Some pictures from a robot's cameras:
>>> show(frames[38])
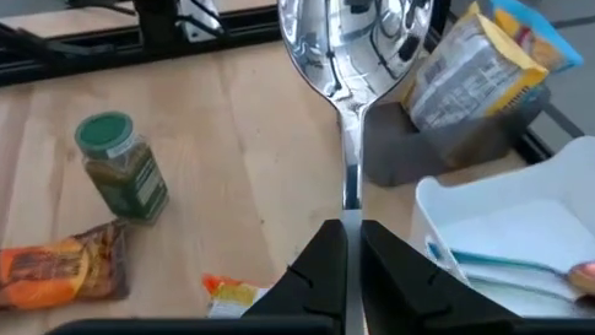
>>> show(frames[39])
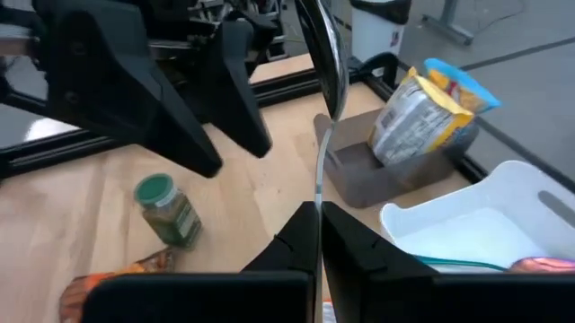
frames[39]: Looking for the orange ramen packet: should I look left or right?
left
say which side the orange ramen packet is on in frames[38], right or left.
left
